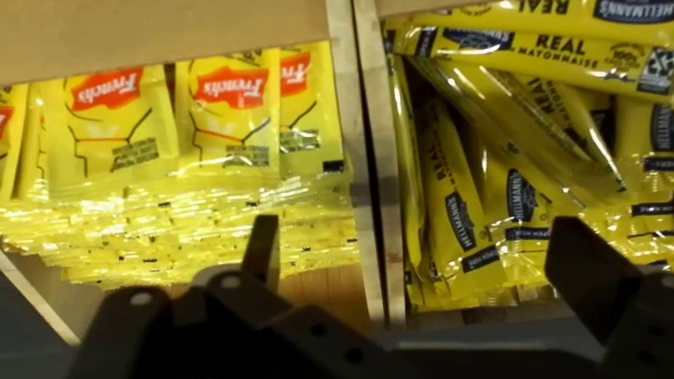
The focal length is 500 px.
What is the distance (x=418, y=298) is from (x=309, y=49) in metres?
0.122

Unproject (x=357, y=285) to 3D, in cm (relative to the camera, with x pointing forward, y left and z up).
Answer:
(27.0, -1.1, -5.2)

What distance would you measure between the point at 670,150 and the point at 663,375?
143 mm

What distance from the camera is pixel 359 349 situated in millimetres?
87

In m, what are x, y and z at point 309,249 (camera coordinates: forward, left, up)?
(0.240, 0.013, -0.029)

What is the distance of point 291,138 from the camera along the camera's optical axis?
0.171 m

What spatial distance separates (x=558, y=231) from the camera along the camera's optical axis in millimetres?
155

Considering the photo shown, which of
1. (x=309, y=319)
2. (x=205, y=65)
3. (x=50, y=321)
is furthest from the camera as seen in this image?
(x=50, y=321)

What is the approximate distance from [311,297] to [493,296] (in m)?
0.094

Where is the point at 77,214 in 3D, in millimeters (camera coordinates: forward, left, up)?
(192, 102, -10)

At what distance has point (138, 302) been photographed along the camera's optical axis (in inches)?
4.09

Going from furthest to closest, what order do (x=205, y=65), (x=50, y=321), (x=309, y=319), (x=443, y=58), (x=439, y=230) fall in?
(x=50, y=321) → (x=439, y=230) → (x=443, y=58) → (x=205, y=65) → (x=309, y=319)

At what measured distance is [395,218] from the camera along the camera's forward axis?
199 millimetres

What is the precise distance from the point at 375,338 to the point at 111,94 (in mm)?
177

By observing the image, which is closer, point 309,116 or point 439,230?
point 309,116

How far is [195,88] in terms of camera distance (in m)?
0.167

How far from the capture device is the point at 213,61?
0.544 feet

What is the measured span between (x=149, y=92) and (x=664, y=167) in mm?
193

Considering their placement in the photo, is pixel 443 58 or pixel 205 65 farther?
pixel 443 58

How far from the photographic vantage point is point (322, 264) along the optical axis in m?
0.266

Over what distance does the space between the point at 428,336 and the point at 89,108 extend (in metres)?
0.195

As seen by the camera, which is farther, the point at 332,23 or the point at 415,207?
the point at 415,207

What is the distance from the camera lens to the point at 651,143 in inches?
7.74
